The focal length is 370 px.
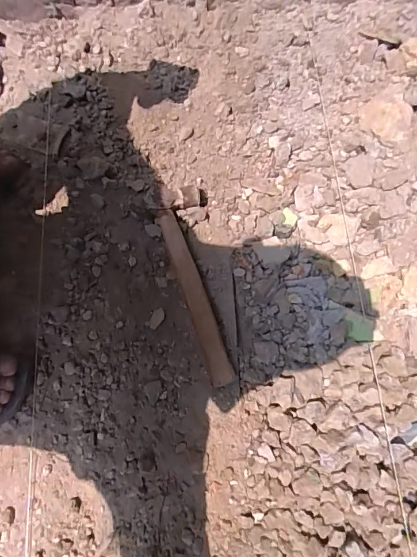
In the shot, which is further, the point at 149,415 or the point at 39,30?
the point at 39,30

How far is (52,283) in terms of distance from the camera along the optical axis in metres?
0.56

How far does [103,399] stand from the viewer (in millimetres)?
512

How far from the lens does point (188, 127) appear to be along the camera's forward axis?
0.67 m

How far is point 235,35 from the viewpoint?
71.8cm

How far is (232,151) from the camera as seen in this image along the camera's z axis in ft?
2.18

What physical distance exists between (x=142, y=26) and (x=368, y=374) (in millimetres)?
714

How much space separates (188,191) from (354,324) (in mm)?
320

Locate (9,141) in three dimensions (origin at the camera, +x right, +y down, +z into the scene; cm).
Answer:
(-34.0, -23.2, 63.6)

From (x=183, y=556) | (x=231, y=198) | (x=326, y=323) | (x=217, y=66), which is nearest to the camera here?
(x=183, y=556)

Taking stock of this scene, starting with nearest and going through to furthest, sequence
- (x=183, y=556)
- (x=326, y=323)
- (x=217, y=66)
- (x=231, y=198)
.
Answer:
(x=183, y=556) < (x=326, y=323) < (x=231, y=198) < (x=217, y=66)

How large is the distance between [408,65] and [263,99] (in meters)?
0.25

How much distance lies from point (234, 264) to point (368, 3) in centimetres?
56.6

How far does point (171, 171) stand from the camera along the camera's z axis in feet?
2.13

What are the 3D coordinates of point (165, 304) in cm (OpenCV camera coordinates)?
(-6.6, 4.1, 57.0)

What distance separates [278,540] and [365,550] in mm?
107

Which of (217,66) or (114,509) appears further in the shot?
(217,66)

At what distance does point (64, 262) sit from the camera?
22.28 inches

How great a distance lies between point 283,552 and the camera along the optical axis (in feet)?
1.52

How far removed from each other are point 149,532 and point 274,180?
0.57 metres

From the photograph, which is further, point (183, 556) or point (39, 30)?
point (39, 30)

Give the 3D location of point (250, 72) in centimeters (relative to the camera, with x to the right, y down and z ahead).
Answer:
(7.6, -37.4, 70.5)

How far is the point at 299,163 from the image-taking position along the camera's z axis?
0.66m
